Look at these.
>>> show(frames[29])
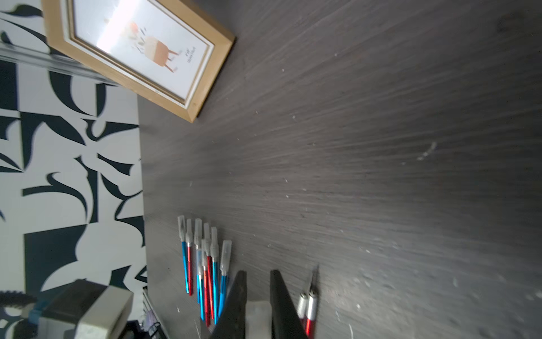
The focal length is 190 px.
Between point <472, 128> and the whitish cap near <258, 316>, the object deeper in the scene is point <472, 128>.
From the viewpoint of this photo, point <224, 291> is 27.0 cm away.
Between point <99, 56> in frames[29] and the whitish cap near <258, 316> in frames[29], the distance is 34.2 cm.
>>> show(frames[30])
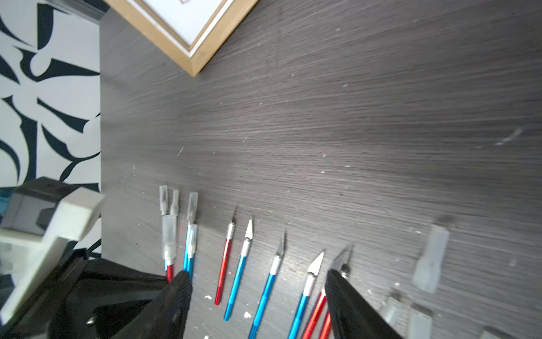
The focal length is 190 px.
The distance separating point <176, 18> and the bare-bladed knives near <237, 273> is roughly 29.5 cm.
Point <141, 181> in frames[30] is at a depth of 41.0 cm.
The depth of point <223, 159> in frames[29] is 28.1 cm.
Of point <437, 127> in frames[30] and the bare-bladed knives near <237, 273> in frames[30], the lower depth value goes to point <437, 127> in frames[30].
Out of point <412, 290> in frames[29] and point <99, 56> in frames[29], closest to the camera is point <412, 290> in frames[29].
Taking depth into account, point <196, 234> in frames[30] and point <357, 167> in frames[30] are 24.7 cm apart.
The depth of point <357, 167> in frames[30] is 16.0 cm.
